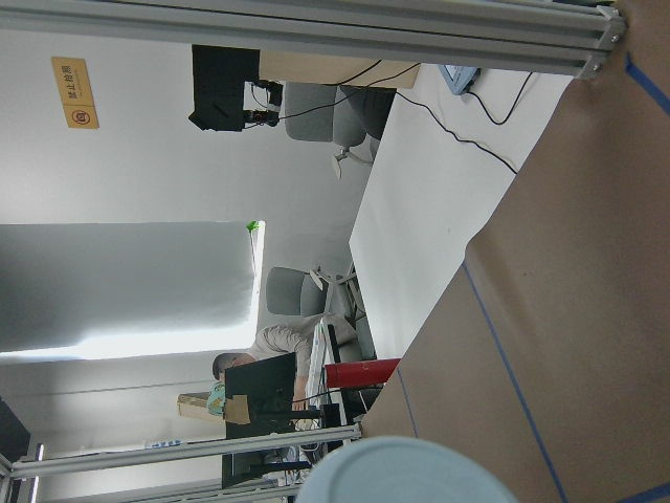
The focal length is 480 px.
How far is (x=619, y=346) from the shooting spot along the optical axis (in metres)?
0.511

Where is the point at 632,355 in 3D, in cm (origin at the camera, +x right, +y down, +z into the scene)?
(30.3, 10.8, 49.4)

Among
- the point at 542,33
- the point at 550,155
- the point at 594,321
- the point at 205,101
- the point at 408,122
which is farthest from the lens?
the point at 408,122

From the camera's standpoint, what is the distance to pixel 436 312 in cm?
92.4

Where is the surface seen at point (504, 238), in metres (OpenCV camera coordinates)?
(0.243, -0.017, 0.701)

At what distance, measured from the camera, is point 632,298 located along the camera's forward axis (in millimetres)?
493

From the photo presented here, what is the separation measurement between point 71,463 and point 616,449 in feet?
3.981

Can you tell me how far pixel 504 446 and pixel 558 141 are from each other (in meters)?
0.445

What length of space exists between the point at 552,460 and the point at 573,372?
13.0 cm

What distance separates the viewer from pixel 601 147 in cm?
52.4

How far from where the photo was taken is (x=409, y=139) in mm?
1265

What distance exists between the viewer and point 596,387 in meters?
0.543

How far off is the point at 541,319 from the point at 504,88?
44.4 centimetres

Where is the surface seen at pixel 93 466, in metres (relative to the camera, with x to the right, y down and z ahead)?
(-0.607, 0.542, 1.207)

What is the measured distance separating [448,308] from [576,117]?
0.414 m

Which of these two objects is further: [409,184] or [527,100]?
[409,184]

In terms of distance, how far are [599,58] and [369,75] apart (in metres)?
0.746

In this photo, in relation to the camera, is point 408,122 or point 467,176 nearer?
point 467,176

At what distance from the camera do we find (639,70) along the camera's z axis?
18.67 inches

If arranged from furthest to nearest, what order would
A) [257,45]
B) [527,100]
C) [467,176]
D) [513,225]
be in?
[467,176]
[527,100]
[513,225]
[257,45]

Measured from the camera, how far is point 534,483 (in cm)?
65.5

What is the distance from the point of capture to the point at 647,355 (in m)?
0.478

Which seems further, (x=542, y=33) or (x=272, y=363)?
(x=272, y=363)
